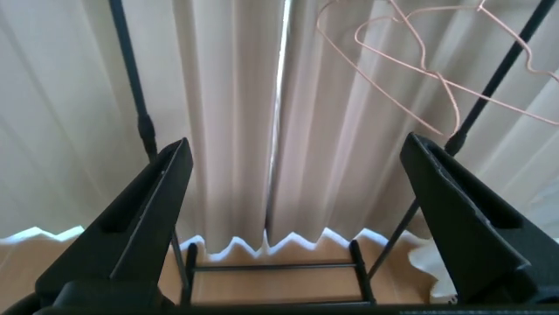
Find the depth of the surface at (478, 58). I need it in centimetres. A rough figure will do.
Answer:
78 cm.
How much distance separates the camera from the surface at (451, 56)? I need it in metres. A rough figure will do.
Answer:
Estimated at 0.79 m.
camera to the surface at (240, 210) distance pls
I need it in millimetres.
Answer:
Its depth is about 1171 mm.
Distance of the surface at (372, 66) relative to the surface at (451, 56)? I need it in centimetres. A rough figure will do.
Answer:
I get 23 cm.
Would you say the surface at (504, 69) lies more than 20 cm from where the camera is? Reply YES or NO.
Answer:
YES
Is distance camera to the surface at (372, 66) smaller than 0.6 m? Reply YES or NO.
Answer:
NO
